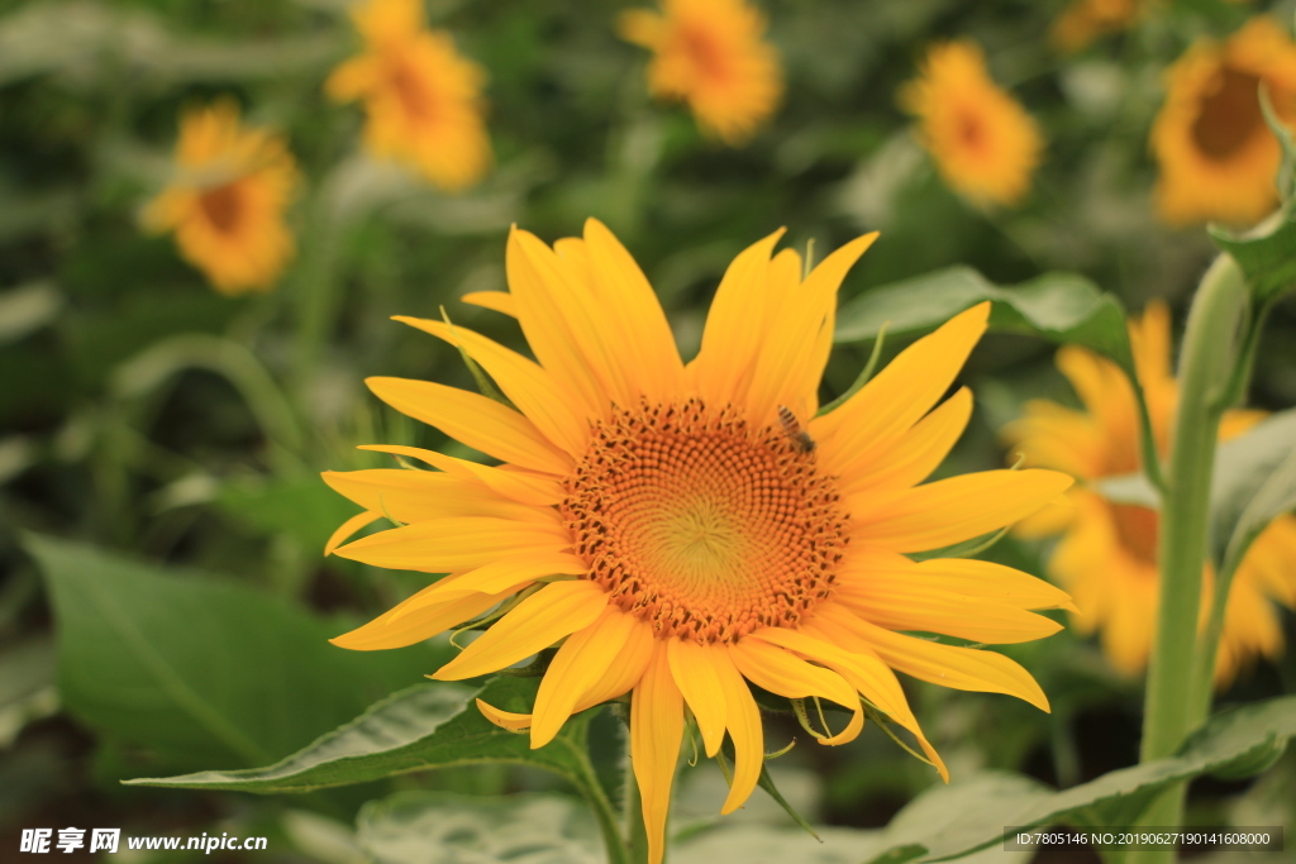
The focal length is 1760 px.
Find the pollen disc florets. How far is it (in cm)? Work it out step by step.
Location: (704, 521)
Opposite edges: (575, 472), (833, 571)
Size in the image = √((833 − 575)² + (571 − 472)²) = 276 px
Real size ≈ 6.9 cm
Depth = focal length × real size ÷ size in the image = 1760 × 6.9 ÷ 276 = 44.0 cm
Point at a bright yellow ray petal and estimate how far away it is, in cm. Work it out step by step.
Location: (453, 544)
Opposite edges: (334, 552), (568, 536)
Size in the image = √((568 − 334)² + (552 − 536)²) = 235 px
Real size ≈ 5.2 cm
Depth = focal length × real size ÷ size in the image = 1760 × 5.2 ÷ 235 = 38.9 cm
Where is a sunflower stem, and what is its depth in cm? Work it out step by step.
Location: (1187, 524)
Opposite edges: (1151, 860), (1224, 254)
Size in the image = √((1224 − 1151)² + (860 − 254)²) = 610 px
Real size ≈ 17.1 cm
Depth = focal length × real size ÷ size in the image = 1760 × 17.1 ÷ 610 = 49.3 cm
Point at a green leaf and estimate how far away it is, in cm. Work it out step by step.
Location: (410, 744)
Opposite edges: (133, 783), (589, 712)
Size in the image = √((589 − 133)² + (783 − 712)²) = 461 px
Real size ≈ 10.8 cm
Depth = focal length × real size ÷ size in the image = 1760 × 10.8 ÷ 461 = 41.2 cm
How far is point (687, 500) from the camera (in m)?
0.449
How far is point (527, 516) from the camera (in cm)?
41.4
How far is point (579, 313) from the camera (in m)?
0.424
